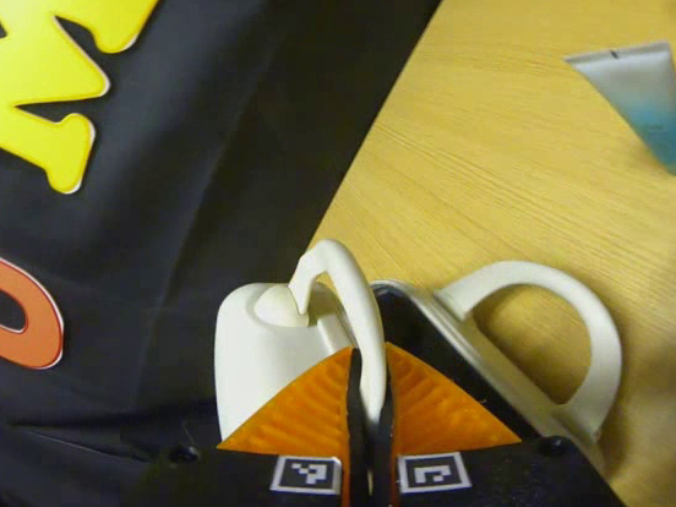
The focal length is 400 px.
Prompt: Give the depth of the tube located at (647,103) relative to the camera. Reply in plain English.
Response: The depth at the tube located at (647,103) is 4 inches.

Prompt: Which lies at the greater depth: the surface at (605,1) or the surface at (568,15)? Reply in plain English.
Response: Comparing the surface at (568,15) and the surface at (605,1), the more distant object is the surface at (568,15).

Prompt: Would you say the surface at (338,147) lies more than 9.3 inches from where the camera is?
Response: Yes.

